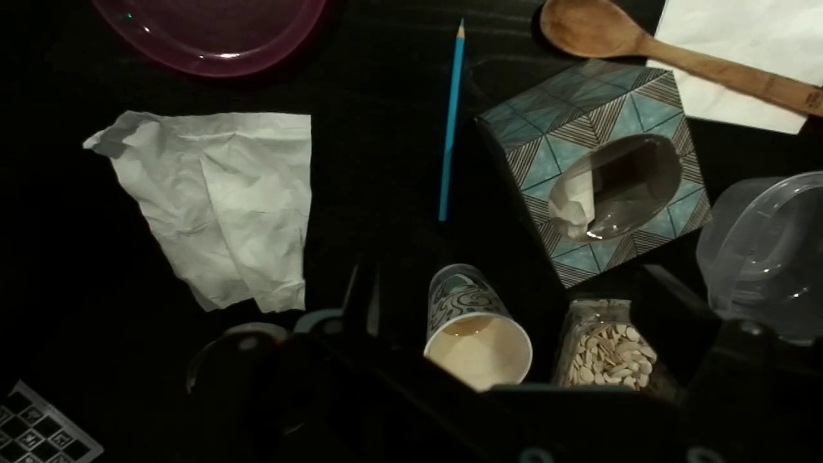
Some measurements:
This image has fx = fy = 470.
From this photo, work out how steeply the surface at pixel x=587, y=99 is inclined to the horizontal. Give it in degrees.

88

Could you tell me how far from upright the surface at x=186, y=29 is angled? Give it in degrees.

89

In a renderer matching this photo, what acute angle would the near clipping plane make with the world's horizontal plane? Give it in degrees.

22

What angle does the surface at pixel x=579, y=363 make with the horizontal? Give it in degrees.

17

